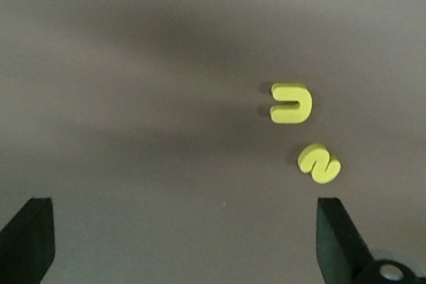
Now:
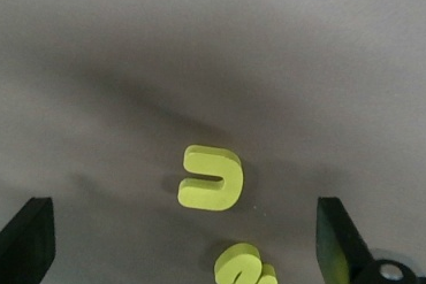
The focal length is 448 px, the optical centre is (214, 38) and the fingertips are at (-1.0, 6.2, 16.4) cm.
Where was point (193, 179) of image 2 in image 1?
[279, 105]
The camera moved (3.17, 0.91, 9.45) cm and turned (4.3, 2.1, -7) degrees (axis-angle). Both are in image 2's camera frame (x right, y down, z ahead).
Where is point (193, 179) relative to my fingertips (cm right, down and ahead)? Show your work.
Match in image 1: (279, 105)
Lens distortion: small
Corrected for the turn = (279, 105) rotated by (-4.3, -2.1, 7) degrees = (252, 146)
Parallax in x = 252 - 193 = 59 px
Pixels from centre = 252 - 214 = 38 px
Depth = (focal length · move right - pixels from centre · move ahead) / parallax = (448 · 3.17 - 38 · 9.45) / 59 = (1420.16 - 359.1) / 59 = 1061.06 / 59 = 18.0 cm
Right of the camera = (x - centre x) · depth / focal length = (193 - 214) · 18.0 / 448 = -0.8 cm
Down from the camera = (y - centre y) · depth / focal length = (179 - 38) · 18.0 / 448 = 5.7 cm
From the fingertips = (right, down, depth) - fingertips = (-0.8, 5.7, 18.0) - (-1.0, 6.2, 16.4) = (0.2, -0.5, 1.6) cm
Is that point where the fingertips would close? no
